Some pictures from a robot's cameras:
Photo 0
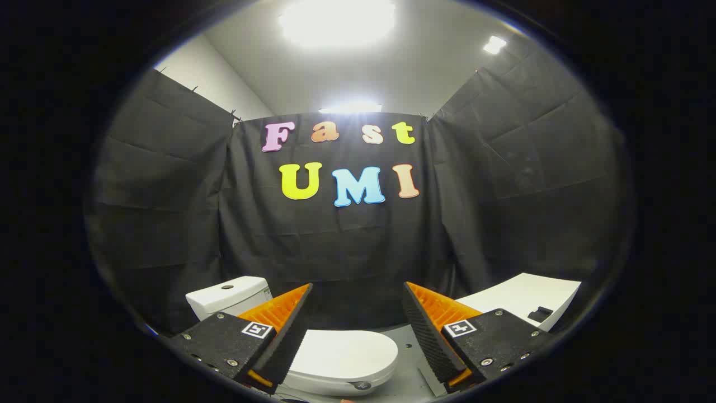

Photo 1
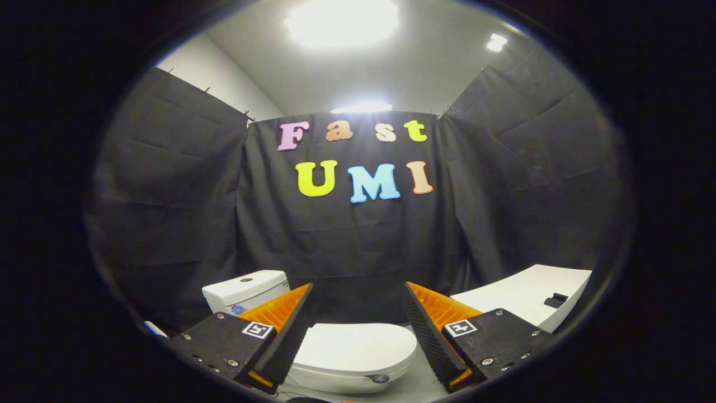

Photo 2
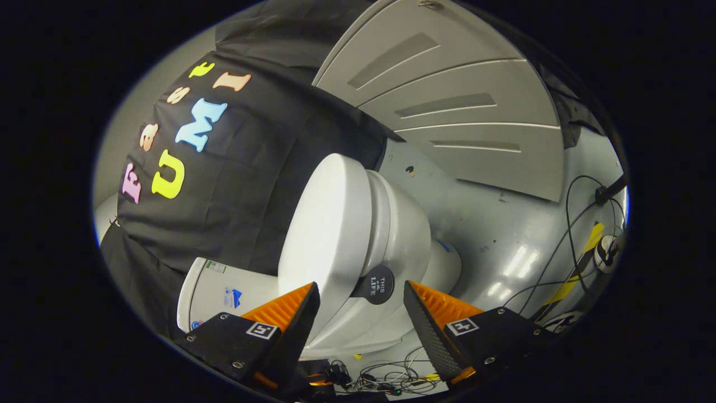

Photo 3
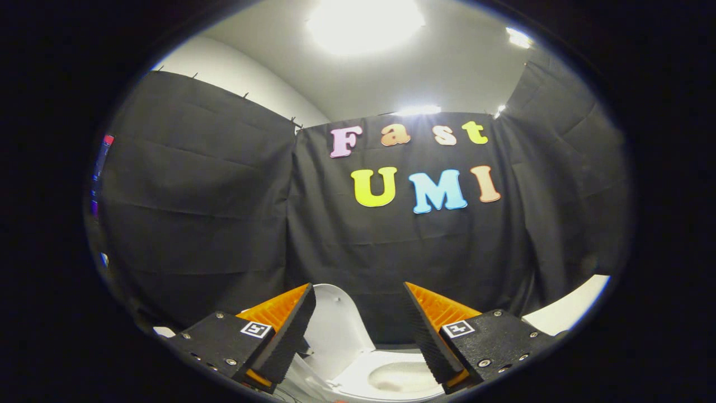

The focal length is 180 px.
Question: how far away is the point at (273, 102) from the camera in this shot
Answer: 2.07 m

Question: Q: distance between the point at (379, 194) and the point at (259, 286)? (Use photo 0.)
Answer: 1.01 m

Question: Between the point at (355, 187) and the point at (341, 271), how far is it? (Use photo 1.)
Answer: 0.67 m

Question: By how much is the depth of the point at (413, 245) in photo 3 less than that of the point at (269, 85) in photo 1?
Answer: 1.43 m

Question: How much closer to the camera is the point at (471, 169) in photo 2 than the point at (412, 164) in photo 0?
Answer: 1.07 m

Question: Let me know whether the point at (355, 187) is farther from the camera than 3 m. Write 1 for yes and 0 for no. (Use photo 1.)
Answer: 0

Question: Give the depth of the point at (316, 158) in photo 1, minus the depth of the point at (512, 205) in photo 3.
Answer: 0.49 m

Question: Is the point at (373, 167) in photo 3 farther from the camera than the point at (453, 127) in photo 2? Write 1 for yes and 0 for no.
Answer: 1

